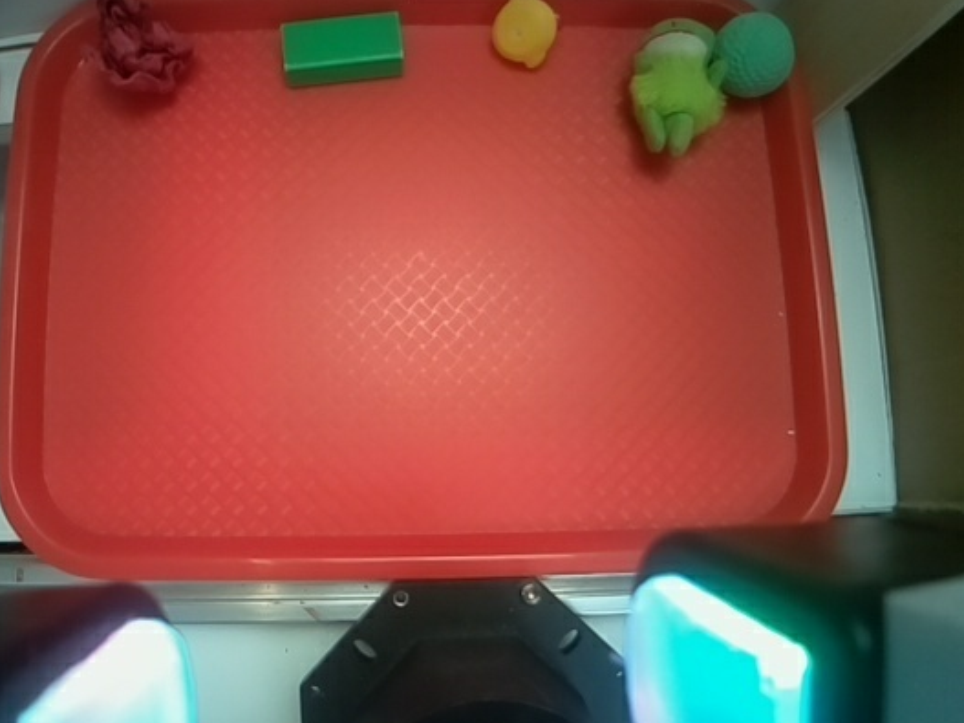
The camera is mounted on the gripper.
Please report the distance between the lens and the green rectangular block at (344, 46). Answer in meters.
around 0.299m

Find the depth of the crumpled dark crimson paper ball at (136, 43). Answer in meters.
around 0.286m

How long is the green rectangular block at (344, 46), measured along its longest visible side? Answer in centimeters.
around 6.1cm

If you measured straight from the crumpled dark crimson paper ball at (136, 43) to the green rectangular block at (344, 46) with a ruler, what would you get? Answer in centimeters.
around 10.4cm

